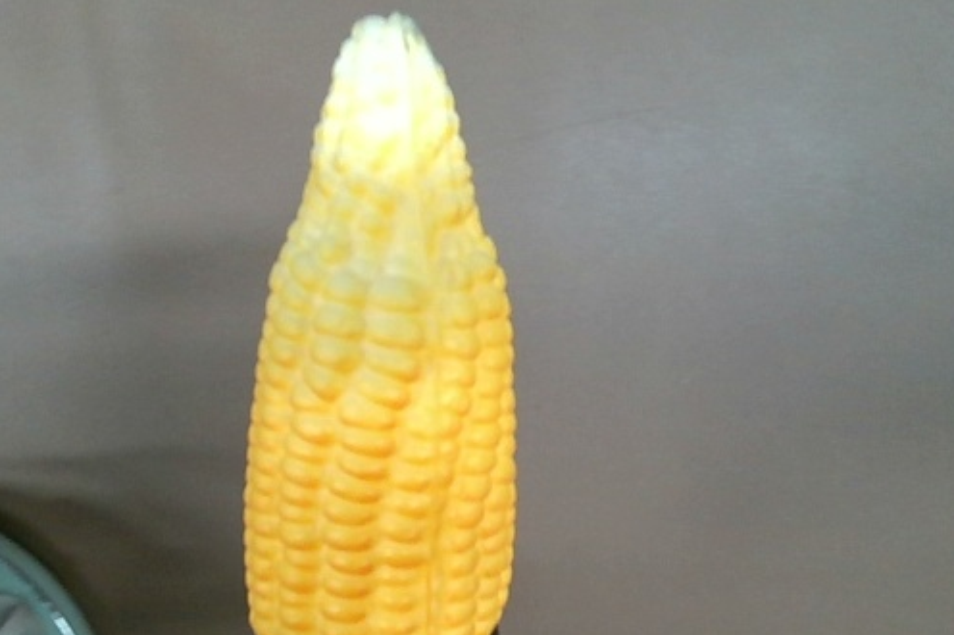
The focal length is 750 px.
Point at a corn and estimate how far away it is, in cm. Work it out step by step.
Position in the image: (381, 476)
Edge pixels: (252, 421), (514, 421)
Span in the image = 514 - 252 = 262 px
Real span ≈ 3.9 cm
Distance from the camera = focal length · real span / span in the image = 750 · 3.9 / 262 = 11.2 cm
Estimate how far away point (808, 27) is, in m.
0.358
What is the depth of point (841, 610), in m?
0.419
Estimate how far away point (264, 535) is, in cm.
11.2
